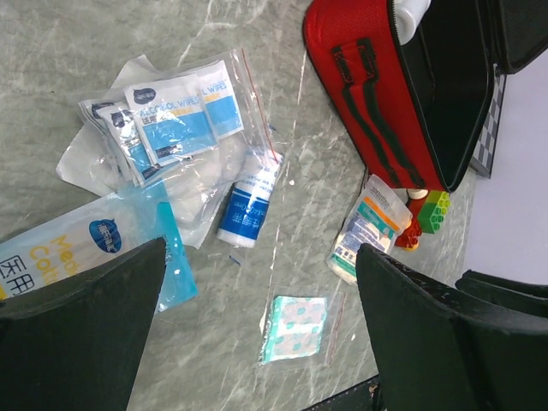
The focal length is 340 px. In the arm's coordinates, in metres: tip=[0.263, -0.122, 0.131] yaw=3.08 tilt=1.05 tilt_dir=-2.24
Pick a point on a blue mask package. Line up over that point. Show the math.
Blue mask package: pixel (95, 244)
Spot straight below the gripper: (156, 223)
Error right in the image ~ -0.039 m
Error up in the image ~ -0.008 m
Image right, in the arm's axes = (cos(yaw), sin(yaw)) = (cos(3.08), sin(3.08)) = (-0.998, 0.062)
Image up, in the arm's axes = (-sin(yaw), cos(yaw)) = (-0.062, -0.998)
Move = error right * image right + error up * image up = -0.039 * (-0.998, 0.062) + (-0.008) * (-0.062, -0.998) = (0.039, 0.006) m
Target = tip + move = (0.263, -0.122) + (0.039, 0.006) = (0.302, -0.116) m
Length of the move = sqrt(0.039**2 + 0.006**2) = 0.039 m
Lined up before moving (within 0.02 m)? 0.039 >= 0.02, so no
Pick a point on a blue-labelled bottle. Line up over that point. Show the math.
Blue-labelled bottle: pixel (249, 206)
Spot straight below the gripper: (156, 223)
Error right in the image ~ 0.072 m
Error up in the image ~ 0.008 m
Image right, in the arm's axes = (cos(yaw), sin(yaw)) = (cos(3.08), sin(3.08)) = (-0.998, 0.062)
Image up, in the arm's axes = (-sin(yaw), cos(yaw)) = (-0.062, -0.998)
Move = error right * image right + error up * image up = 0.072 * (-0.998, 0.062) + 0.008 * (-0.062, -0.998) = (-0.072, -0.004) m
Target = tip + move = (0.263, -0.122) + (-0.072, -0.004) = (0.191, -0.126) m
Length of the move = sqrt((-0.072)**2 + (-0.004)**2) = 0.072 m
Lined up before moving (within 0.02 m)? 0.072 >= 0.02, so no
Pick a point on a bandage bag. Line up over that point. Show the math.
Bandage bag: pixel (295, 329)
Spot straight below the gripper: (156, 223)
Error right in the image ~ 0.159 m
Error up in the image ~ -0.128 m
Image right, in the arm's axes = (cos(yaw), sin(yaw)) = (cos(3.08), sin(3.08)) = (-0.998, 0.062)
Image up, in the arm's axes = (-sin(yaw), cos(yaw)) = (-0.062, -0.998)
Move = error right * image right + error up * image up = 0.159 * (-0.998, 0.062) + (-0.128) * (-0.062, -0.998) = (-0.151, 0.138) m
Target = tip + move = (0.263, -0.122) + (-0.151, 0.138) = (0.112, 0.016) m
Length of the move = sqrt((-0.151)**2 + 0.138**2) = 0.205 m
Lined up before moving (within 0.02 m)? 0.205 >= 0.02, so no
